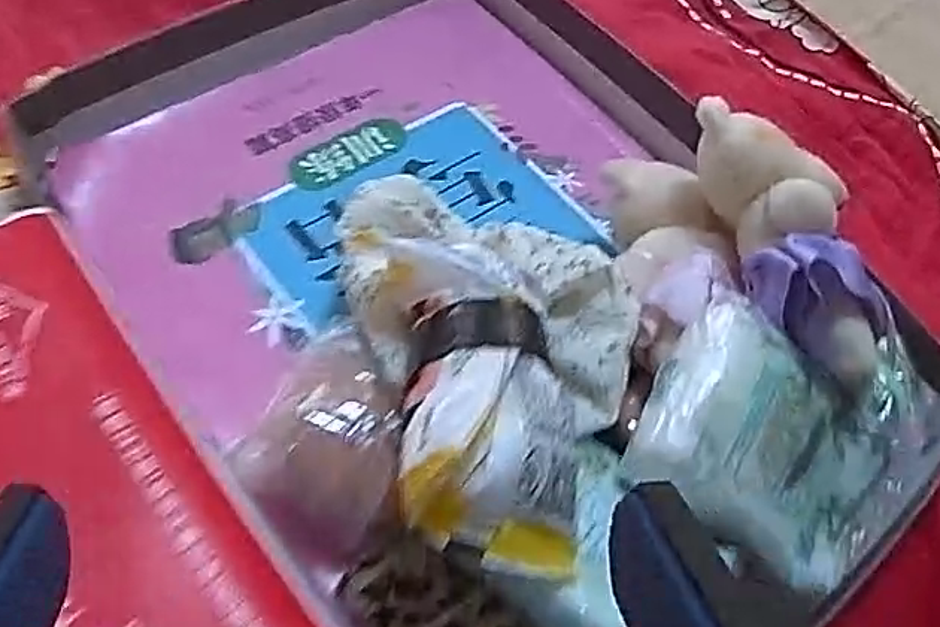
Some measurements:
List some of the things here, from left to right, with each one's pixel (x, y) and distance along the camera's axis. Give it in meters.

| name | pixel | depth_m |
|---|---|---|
| clear plastic package | [320, 466] | 0.234 |
| yellow and white package | [493, 435] | 0.208 |
| beige plush toy | [645, 197] | 0.296 |
| beige plush toy | [760, 185] | 0.257 |

